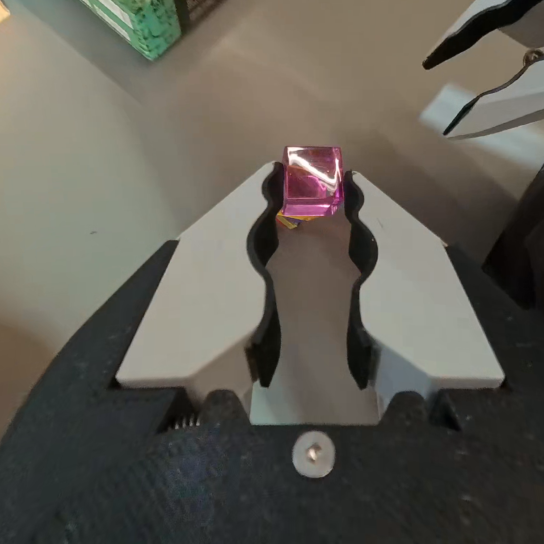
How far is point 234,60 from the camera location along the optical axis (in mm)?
272

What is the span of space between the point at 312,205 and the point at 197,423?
0.311 feet

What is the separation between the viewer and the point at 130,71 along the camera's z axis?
0.869 ft

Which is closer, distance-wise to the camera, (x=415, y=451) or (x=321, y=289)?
(x=415, y=451)

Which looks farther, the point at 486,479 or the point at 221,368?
the point at 221,368

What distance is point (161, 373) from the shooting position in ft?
0.235

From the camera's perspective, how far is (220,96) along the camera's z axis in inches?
10.76

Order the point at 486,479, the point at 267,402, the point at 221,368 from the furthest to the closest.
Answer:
1. the point at 267,402
2. the point at 221,368
3. the point at 486,479

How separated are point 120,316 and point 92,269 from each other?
21.0 centimetres

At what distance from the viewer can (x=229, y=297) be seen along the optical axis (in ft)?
0.274

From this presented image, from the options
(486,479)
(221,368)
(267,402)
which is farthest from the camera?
(267,402)

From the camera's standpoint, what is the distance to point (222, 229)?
0.102m

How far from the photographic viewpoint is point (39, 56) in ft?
0.844

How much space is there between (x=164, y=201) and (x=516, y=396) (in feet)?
0.840

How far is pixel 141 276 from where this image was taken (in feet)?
0.298

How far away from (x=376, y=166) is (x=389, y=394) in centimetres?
25.2

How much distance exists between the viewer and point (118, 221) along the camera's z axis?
0.890 ft

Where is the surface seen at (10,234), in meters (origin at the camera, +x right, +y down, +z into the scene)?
(-0.171, -0.029, 0.264)

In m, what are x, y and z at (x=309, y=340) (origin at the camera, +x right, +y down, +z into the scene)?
(0.031, 0.051, 0.293)

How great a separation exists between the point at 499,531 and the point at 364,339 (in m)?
0.036

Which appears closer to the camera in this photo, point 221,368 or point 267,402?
point 221,368

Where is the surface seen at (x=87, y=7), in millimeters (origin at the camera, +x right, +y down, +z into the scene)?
(-137, -197, 258)

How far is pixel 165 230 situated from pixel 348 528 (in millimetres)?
250
